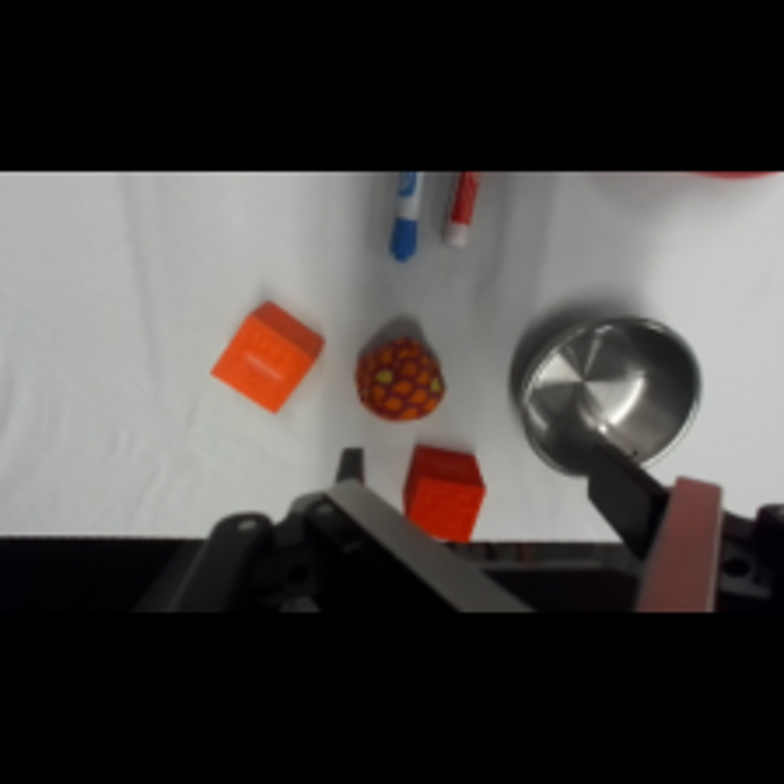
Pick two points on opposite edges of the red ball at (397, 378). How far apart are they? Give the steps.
Real span ≈ 6.4 cm
Opposite edges: (359, 398), (434, 361)
Span in the image = √((434 - 359)² + (398 - 361)²) = 84 px
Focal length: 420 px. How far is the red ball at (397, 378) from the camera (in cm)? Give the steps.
Depth = focal length × real span / span in the image = 420 × 6.4 / 84 = 32.0 cm
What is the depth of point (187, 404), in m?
0.37
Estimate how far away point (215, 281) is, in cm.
33.3
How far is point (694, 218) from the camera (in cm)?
32.2
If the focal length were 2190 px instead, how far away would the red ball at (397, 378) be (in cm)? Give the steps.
Depth = focal length × real span / span in the image = 2190 × 6.4 / 84 = 166.9 cm
